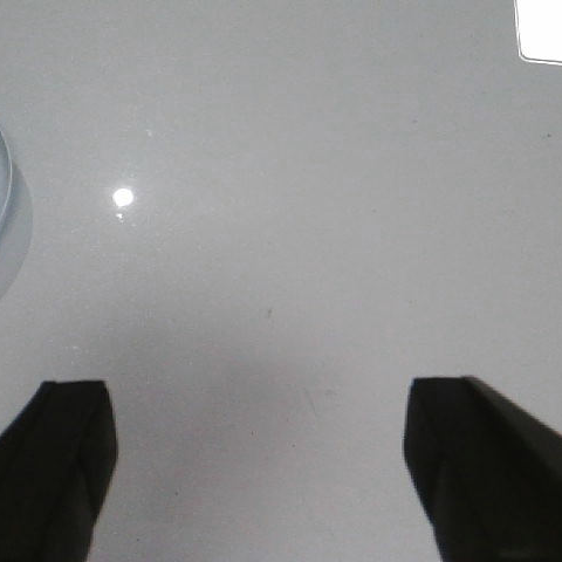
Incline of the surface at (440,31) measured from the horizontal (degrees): 0
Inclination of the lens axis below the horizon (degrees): 67
